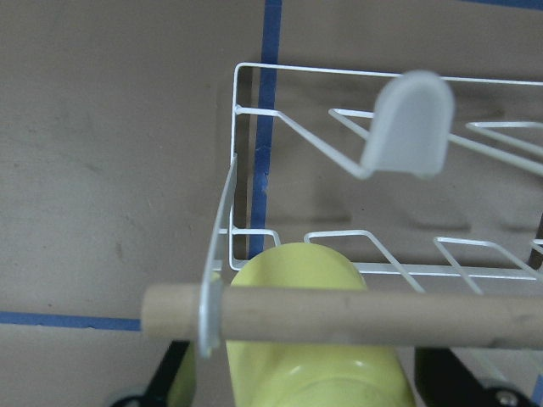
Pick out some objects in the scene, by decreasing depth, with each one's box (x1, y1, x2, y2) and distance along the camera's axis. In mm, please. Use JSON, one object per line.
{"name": "white wire rack", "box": [199, 63, 543, 380], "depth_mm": 266}
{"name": "wooden dowel", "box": [142, 284, 543, 348], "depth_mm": 91}

